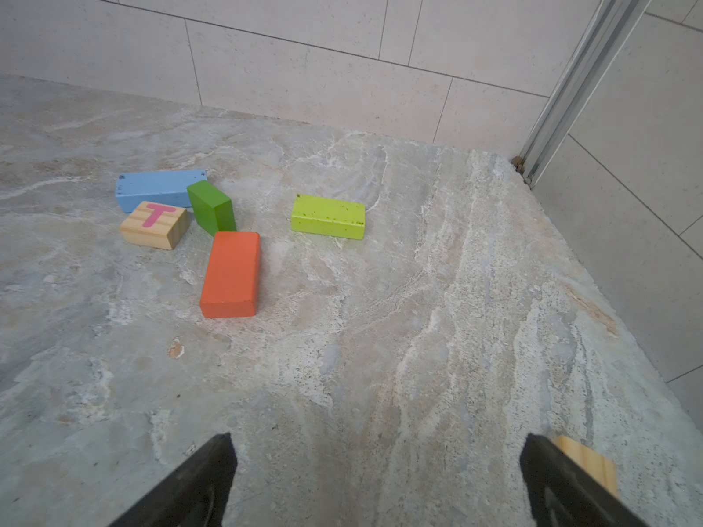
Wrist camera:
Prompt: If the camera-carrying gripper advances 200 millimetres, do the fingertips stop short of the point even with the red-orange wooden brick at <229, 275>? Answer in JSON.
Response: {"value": false}

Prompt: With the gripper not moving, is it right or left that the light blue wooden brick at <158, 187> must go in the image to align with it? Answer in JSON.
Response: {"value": "right"}

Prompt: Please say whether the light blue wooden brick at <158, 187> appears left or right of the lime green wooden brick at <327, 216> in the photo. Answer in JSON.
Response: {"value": "left"}

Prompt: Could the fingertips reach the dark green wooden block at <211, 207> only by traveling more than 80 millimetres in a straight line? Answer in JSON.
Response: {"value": true}

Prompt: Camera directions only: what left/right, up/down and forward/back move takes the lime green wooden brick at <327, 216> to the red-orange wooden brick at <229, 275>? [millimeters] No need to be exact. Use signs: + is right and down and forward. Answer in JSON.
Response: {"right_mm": -54, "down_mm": 47, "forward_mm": -56}

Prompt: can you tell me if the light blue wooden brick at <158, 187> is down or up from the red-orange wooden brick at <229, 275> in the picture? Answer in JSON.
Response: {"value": "up"}

